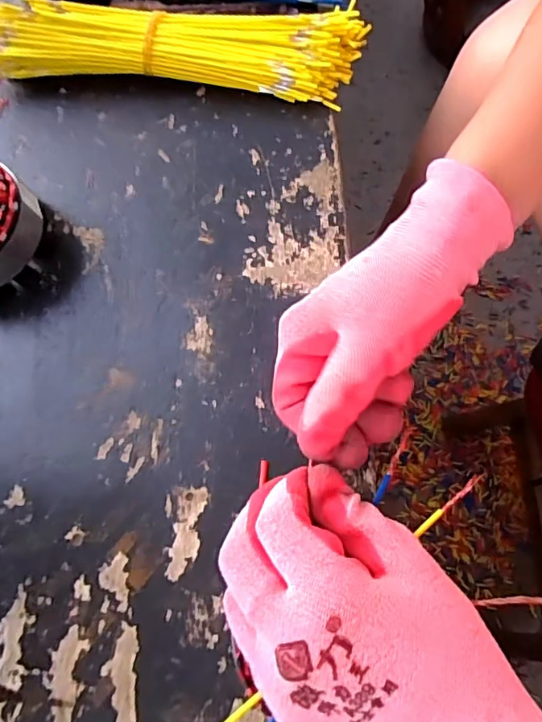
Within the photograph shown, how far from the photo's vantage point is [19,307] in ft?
1.190

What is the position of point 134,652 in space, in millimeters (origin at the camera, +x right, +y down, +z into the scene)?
(-61, 143, 286)

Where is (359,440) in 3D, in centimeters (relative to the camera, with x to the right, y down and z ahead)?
(4.4, 3.5, 23.6)

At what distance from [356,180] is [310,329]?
2.770ft

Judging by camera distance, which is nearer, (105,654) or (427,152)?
(105,654)

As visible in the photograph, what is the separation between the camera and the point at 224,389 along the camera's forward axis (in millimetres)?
316

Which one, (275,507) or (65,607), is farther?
(65,607)

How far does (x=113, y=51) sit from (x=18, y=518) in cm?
30.4

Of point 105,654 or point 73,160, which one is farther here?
point 73,160

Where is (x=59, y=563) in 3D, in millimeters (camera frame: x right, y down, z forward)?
(-102, 104, 308)

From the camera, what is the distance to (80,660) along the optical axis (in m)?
0.291

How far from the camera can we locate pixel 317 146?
354 millimetres

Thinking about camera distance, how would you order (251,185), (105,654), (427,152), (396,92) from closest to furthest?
(105,654) < (251,185) < (427,152) < (396,92)

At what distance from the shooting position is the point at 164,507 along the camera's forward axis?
0.302 m

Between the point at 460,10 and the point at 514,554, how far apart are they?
98.6 cm

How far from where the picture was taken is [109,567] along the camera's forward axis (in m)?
0.301

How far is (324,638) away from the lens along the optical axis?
0.180 m

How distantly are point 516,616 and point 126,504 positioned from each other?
65.5 centimetres

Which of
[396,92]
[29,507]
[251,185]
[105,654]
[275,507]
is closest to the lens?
[275,507]

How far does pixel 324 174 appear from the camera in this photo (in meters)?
0.346

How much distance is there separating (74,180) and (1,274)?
8.0 cm

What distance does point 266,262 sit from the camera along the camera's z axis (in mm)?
336

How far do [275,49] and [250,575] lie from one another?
331mm
